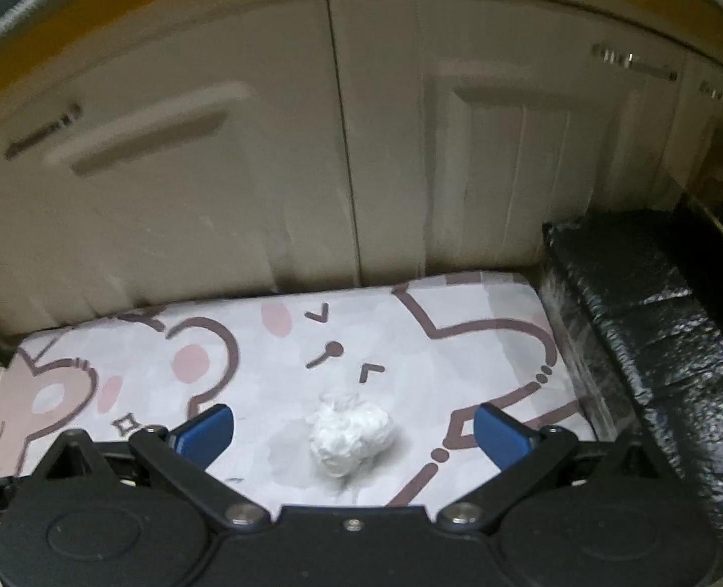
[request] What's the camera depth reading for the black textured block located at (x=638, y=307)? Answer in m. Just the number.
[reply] 0.230
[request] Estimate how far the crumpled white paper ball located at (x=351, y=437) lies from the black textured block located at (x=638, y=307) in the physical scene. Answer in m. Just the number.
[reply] 0.245
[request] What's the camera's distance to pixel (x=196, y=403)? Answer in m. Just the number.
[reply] 0.294
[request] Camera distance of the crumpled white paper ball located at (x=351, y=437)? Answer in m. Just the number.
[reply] 0.252
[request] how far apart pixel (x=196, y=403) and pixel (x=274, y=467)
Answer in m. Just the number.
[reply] 0.094
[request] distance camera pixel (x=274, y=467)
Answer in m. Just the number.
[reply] 0.259
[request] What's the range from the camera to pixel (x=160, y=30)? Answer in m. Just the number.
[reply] 0.179
